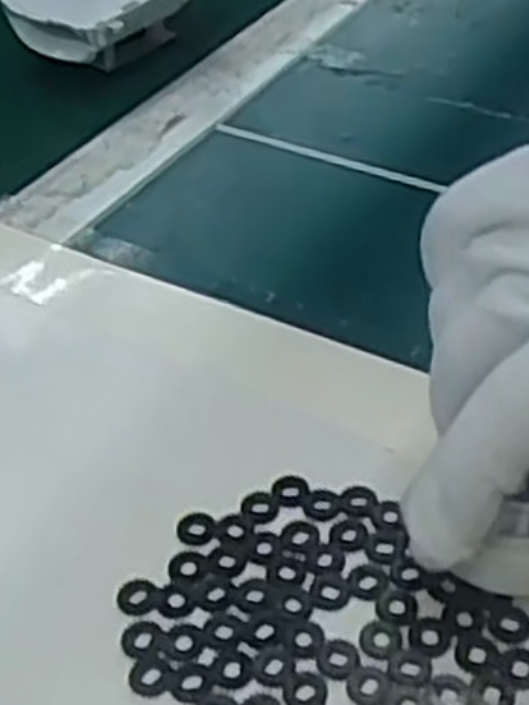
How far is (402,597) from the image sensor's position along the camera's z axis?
28.0 cm

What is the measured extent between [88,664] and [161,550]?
0.119 feet

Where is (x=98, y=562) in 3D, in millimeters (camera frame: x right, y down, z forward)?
(-45, 56, 295)

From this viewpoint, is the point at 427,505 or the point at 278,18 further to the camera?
the point at 278,18

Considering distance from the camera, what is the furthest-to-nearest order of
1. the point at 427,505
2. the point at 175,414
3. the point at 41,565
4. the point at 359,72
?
the point at 359,72 → the point at 175,414 → the point at 41,565 → the point at 427,505

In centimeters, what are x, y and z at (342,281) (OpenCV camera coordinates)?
(2.8, -2.5, 37.9)

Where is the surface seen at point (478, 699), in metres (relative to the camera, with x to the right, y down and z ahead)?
(0.050, 0.081, 0.259)

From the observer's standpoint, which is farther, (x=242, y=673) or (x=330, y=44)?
(x=330, y=44)

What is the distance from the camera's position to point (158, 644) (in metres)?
0.274

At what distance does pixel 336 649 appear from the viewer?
0.270 m

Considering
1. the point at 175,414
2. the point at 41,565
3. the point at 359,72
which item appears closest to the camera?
the point at 41,565

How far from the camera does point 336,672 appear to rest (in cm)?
26.6

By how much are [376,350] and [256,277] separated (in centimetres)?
5.6

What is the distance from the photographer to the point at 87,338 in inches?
14.39

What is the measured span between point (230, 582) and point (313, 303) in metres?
0.117

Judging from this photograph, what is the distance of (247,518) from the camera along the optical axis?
301 millimetres

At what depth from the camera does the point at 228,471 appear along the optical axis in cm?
31.5

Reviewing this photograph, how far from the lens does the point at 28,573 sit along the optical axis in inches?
11.67

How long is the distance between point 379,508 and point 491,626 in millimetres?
46

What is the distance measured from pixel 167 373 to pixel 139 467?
41 mm

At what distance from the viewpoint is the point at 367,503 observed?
303mm

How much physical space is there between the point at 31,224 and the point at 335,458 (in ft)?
0.542

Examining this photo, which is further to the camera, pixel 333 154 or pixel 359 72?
pixel 359 72
